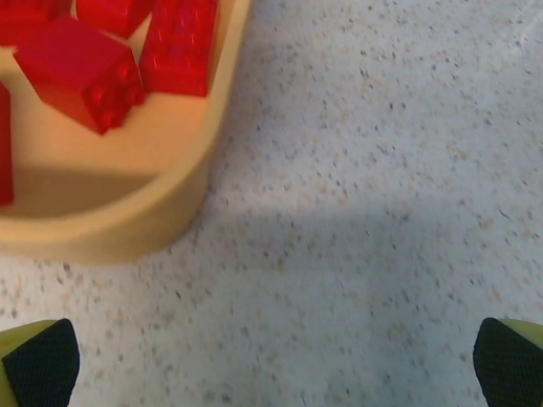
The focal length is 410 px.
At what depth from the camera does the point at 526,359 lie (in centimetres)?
7.7

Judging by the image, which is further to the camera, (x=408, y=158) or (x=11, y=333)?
(x=408, y=158)

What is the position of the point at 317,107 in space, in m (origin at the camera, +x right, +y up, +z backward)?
(0.024, 0.050, -0.212)

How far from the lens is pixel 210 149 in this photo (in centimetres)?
12.1

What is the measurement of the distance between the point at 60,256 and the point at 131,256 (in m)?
0.02

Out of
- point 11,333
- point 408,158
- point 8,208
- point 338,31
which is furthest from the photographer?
point 338,31

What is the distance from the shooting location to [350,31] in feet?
0.78

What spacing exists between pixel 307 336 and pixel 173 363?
2.05 inches

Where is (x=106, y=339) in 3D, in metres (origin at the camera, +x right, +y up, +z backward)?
(-0.063, -0.052, -0.157)

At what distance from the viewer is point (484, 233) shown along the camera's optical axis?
7.40 inches

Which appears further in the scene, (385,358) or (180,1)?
(180,1)

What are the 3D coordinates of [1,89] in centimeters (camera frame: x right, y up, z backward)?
(-12.5, 5.3, -18.6)

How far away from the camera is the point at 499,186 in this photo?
0.655 feet

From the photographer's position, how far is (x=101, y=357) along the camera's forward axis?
0.15 meters

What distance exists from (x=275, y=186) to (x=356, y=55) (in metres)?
0.10

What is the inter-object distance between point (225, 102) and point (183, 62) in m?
0.08

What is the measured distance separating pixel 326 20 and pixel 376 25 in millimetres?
31

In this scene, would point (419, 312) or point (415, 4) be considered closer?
point (419, 312)

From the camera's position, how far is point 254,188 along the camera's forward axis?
18.9 centimetres

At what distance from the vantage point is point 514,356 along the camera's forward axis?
0.263 ft

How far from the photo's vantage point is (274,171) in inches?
7.63

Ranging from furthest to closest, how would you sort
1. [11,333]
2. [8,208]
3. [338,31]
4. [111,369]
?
[338,31]
[8,208]
[111,369]
[11,333]
